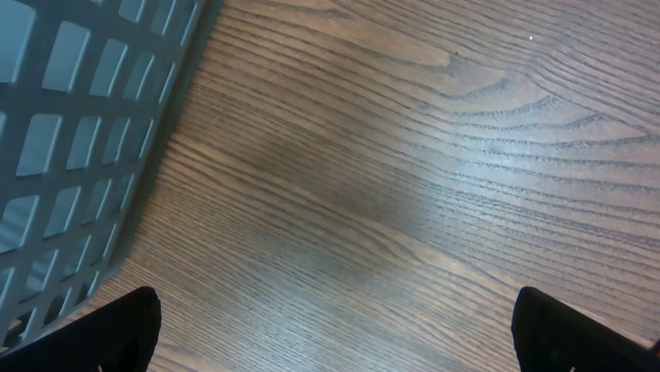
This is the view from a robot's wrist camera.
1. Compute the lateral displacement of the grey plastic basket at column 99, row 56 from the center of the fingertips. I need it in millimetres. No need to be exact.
left 100
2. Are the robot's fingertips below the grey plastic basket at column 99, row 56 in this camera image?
yes
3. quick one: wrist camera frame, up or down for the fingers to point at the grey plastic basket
up
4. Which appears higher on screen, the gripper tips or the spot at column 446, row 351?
the gripper tips
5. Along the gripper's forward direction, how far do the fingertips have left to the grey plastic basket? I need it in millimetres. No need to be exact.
82
